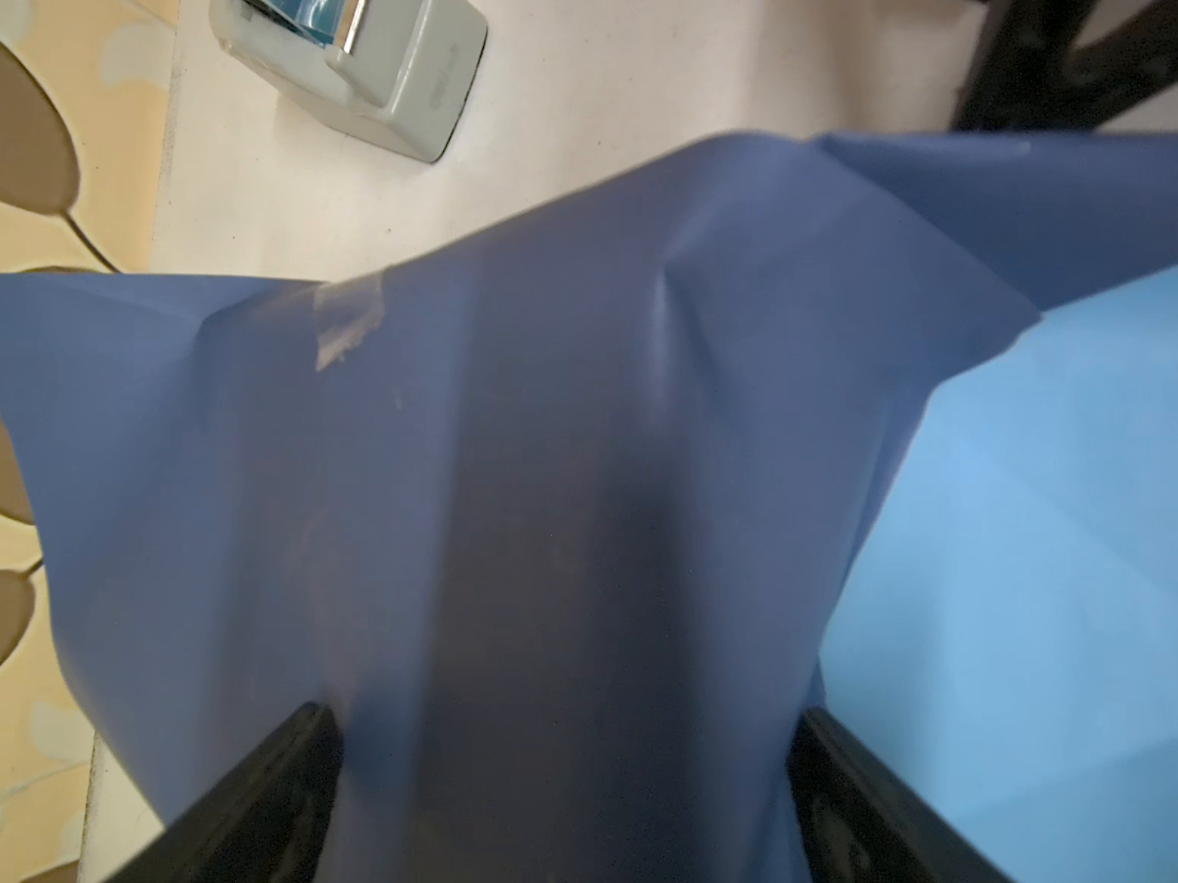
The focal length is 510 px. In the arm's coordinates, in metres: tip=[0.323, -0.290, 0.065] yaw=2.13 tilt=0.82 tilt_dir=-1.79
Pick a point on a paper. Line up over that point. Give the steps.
Paper: at (472, 471)
Where the gripper would land: (683, 667)
Offset right in the image ≈ -0.001 m
Offset up in the image ≈ 0.047 m
Image right, in the arm's axes = (cos(yaw), sin(yaw)) = (cos(2.13), sin(2.13)) = (-0.531, 0.848)
Image up, in the arm's axes = (-sin(yaw), cos(yaw)) = (-0.848, -0.531)
Move = offset right × image right + offset up × image up = -0.001 × (-0.531, 0.848) + 0.047 × (-0.848, -0.531) = (-0.039, -0.026) m
New position = tip + move = (0.323, -0.290) + (-0.039, -0.026) = (0.284, -0.316) m
Length of the move = √((-0.039)² + (-0.026)²) = 0.047 m
Lined up to begin with (within 0.02 m)? 0.047 ≥ 0.02, so no
